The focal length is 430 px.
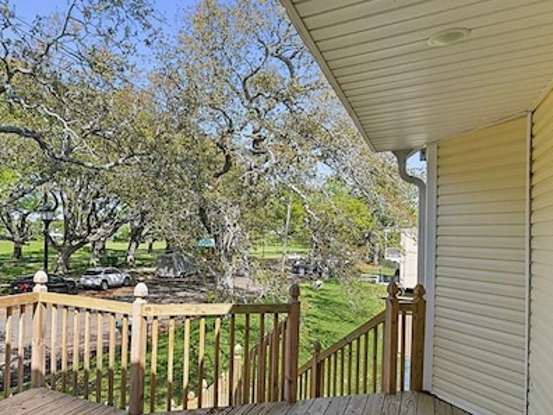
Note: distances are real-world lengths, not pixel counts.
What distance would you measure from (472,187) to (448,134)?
538mm

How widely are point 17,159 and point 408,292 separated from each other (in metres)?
8.66

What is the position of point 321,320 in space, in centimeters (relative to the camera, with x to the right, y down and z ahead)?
(131, 344, 1317)

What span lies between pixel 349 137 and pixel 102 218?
26.1 ft

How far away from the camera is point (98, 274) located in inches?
514

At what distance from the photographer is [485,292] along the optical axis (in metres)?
3.82

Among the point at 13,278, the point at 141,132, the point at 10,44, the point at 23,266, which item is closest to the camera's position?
the point at 10,44

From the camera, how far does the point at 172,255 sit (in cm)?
1231

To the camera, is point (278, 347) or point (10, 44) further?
point (10, 44)

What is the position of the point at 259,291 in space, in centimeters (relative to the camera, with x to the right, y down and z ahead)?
(-44, 195, 990)

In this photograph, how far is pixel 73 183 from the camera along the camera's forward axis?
10724 millimetres

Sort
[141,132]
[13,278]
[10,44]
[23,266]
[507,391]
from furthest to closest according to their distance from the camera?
1. [23,266]
2. [13,278]
3. [141,132]
4. [10,44]
5. [507,391]

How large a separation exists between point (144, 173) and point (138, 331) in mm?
6259

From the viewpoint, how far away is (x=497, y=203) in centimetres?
378

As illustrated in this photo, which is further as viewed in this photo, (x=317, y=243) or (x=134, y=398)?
(x=317, y=243)

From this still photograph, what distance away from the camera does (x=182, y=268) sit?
12.3m

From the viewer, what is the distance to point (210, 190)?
9538 millimetres

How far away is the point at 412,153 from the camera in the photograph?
16.4ft

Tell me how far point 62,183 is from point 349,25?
10.2 m

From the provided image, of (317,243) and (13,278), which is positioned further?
(13,278)

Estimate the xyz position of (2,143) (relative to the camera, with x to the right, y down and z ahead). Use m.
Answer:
(-6.15, -1.45, 9.04)

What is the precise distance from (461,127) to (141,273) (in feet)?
47.5

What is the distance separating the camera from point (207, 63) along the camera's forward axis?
9648 millimetres
